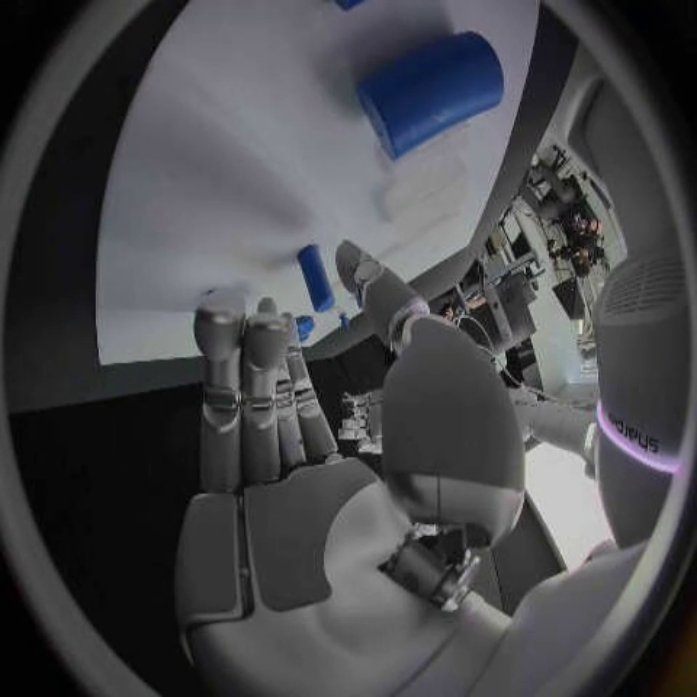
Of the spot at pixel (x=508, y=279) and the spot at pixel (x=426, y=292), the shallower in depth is the spot at pixel (x=426, y=292).
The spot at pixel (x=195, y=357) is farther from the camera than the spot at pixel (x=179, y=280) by 5 inches.
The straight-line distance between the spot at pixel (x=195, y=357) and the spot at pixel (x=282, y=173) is 9 inches.
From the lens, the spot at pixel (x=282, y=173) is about 3 inches away.
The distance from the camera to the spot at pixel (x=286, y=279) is 6 inches.
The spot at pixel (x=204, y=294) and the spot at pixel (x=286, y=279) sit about 3 inches from each other.
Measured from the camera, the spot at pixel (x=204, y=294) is 5 inches away.
